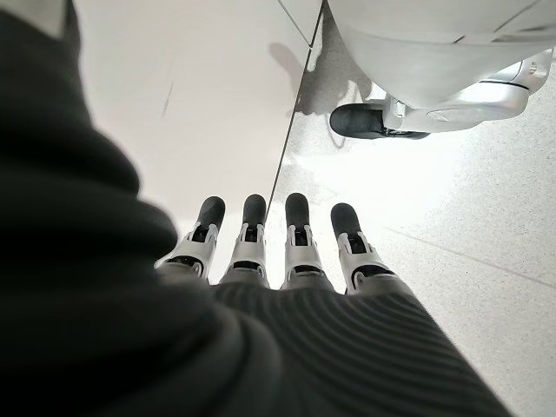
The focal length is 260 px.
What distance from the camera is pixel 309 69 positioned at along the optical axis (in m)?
0.51

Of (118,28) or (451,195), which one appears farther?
(451,195)

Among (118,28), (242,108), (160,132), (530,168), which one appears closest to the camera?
(118,28)

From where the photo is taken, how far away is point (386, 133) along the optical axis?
47.1 centimetres

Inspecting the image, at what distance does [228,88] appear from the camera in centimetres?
26.5

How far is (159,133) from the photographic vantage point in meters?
0.20

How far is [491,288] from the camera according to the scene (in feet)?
1.62

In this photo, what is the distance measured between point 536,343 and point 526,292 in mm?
115

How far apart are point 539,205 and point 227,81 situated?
0.57m

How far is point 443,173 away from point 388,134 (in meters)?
0.13

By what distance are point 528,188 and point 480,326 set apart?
0.28 m

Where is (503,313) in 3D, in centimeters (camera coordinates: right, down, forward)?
(48.3, 20.2, 49.5)

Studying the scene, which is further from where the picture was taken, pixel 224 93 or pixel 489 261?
pixel 489 261

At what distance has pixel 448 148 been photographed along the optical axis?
47.0 cm

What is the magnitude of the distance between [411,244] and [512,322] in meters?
0.24

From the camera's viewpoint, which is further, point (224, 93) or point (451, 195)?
point (451, 195)

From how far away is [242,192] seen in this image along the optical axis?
1.317 feet

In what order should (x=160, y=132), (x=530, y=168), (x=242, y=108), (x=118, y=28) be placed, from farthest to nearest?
(x=530, y=168) → (x=242, y=108) → (x=160, y=132) → (x=118, y=28)

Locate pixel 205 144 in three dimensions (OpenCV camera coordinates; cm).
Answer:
(-5.1, -6.7, 26.3)

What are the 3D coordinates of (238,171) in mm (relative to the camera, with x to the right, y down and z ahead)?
(-24, -53, 359)

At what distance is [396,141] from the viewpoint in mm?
493

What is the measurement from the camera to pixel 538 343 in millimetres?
484

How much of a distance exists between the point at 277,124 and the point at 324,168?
0.17 meters
